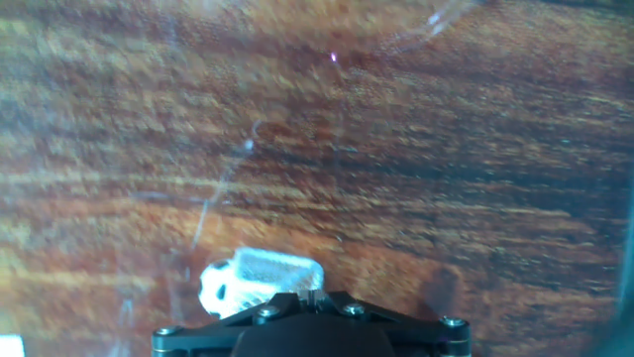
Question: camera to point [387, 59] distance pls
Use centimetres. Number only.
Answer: 30.7

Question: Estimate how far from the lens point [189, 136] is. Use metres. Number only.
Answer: 0.295

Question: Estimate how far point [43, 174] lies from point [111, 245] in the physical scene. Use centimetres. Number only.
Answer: 6.1

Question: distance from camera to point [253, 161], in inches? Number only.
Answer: 11.9

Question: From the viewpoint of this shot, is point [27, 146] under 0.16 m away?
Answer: No

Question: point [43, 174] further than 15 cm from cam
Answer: Yes

